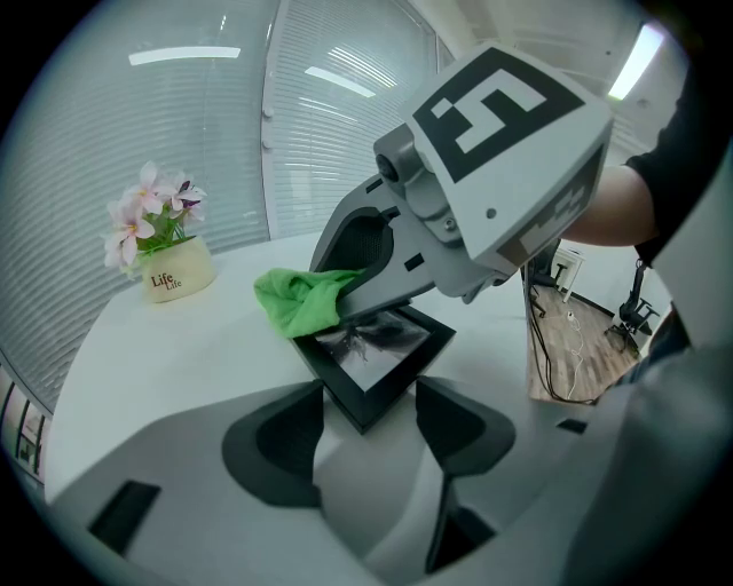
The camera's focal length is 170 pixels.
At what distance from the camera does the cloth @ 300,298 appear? Depth: 13.1 centimeters.
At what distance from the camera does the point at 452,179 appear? Depth: 5.9 centimeters.
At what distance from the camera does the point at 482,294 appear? Depth: 22.3 centimeters.
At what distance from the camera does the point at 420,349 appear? Depth: 12.8 centimeters.
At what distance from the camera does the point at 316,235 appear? Depth: 51.8 centimeters.
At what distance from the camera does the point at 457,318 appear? Depth: 17.5 centimeters.
